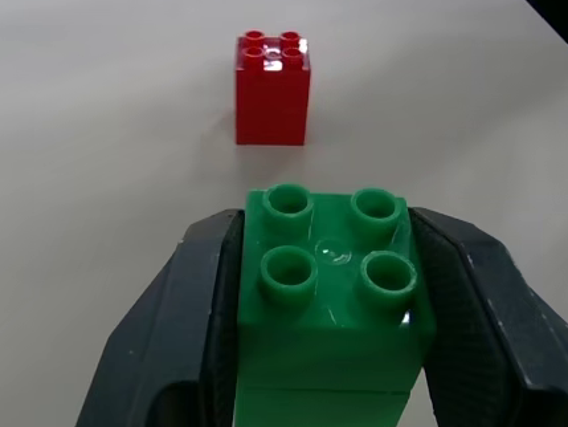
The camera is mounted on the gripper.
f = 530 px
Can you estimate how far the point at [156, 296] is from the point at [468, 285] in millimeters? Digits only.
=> 42
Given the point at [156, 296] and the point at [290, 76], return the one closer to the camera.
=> point at [156, 296]
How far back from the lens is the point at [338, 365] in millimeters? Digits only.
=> 86
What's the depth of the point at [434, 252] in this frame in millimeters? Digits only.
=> 85
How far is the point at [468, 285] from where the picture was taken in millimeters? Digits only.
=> 72
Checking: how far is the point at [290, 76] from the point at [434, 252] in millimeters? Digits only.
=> 151
